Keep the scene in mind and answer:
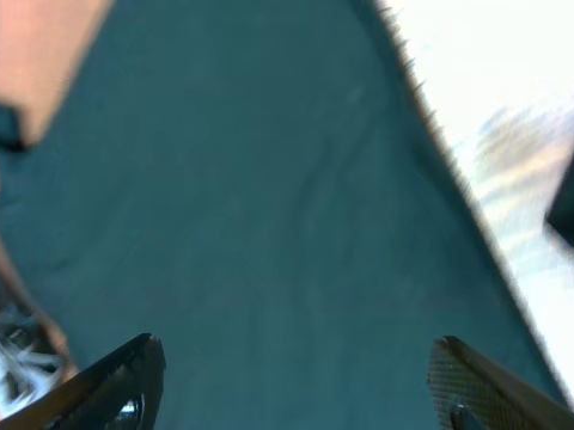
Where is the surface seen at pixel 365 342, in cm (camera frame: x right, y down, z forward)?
(4.9, 7.9, 23.9)

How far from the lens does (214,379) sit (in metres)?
0.366

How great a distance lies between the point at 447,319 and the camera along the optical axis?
0.657 feet

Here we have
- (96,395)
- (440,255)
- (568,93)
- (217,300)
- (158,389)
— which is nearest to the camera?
(96,395)

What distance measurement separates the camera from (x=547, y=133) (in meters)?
0.147

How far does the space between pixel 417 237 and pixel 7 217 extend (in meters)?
0.582

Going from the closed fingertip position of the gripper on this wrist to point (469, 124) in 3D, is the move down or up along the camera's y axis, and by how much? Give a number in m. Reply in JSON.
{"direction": "up", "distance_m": 0.073}

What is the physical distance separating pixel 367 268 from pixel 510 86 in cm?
11.5

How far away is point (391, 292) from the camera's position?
0.706ft

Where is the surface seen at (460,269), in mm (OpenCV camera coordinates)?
(85, 27, 187)

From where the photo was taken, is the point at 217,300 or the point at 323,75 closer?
the point at 323,75

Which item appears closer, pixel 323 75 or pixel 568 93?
pixel 568 93

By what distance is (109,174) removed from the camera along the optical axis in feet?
1.145

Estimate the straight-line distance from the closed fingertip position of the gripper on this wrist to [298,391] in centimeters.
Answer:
22.5

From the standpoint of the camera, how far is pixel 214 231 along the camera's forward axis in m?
0.289

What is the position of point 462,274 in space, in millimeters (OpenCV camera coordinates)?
(86, 29, 187)

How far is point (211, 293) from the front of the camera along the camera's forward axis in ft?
1.048

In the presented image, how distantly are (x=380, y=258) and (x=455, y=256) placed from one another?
1.57 inches

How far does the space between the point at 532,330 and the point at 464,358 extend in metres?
0.129

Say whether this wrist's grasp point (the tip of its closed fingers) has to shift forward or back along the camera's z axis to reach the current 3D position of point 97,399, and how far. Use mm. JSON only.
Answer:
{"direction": "back", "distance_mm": 28}

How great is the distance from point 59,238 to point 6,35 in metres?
0.221

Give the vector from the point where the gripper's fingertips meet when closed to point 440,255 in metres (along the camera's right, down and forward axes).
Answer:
(0.074, -0.015, 0.096)

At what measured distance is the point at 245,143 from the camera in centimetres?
24.0

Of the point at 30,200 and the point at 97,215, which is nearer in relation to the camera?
the point at 97,215

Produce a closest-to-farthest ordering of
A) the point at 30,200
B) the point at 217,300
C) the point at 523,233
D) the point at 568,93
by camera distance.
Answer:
the point at 568,93 → the point at 523,233 → the point at 217,300 → the point at 30,200

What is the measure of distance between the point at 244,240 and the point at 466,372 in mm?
209

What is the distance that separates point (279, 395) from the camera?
31.4 centimetres
